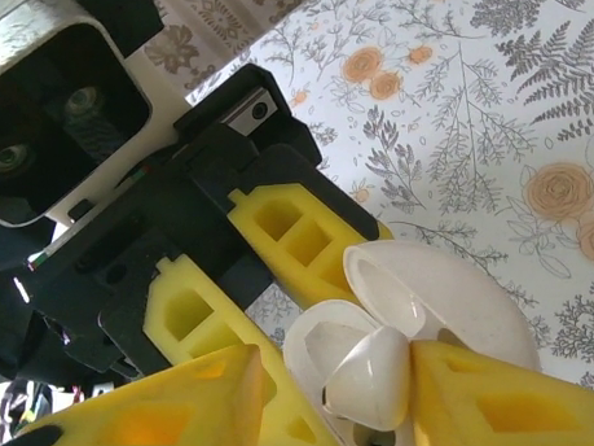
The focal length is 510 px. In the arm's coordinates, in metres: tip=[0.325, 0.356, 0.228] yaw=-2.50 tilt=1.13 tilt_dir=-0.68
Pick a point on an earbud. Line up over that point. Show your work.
Earbud: pixel (368, 376)
Going straight down, the gripper lands at: (337, 367)
Error right in the image ≈ 0.009 m
Error up in the image ≈ -0.004 m
Image right, in the arm's axes = (cos(yaw), sin(yaw)) = (cos(-2.50), sin(-2.50)) = (-0.801, -0.598)
Image up, in the arm's axes = (-sin(yaw), cos(yaw)) = (0.598, -0.801)
Move = error right * image right + error up * image up = 0.009 * (-0.801, -0.598) + (-0.004) * (0.598, -0.801) = (-0.010, -0.002) m
Target = tip + move = (0.325, 0.356) + (-0.010, -0.002) = (0.315, 0.354) m
Length of the move = sqrt((-0.010)^2 + (-0.002)^2) = 0.010 m
Lined up already (within 0.02 m)? 0.010 < 0.02, so yes
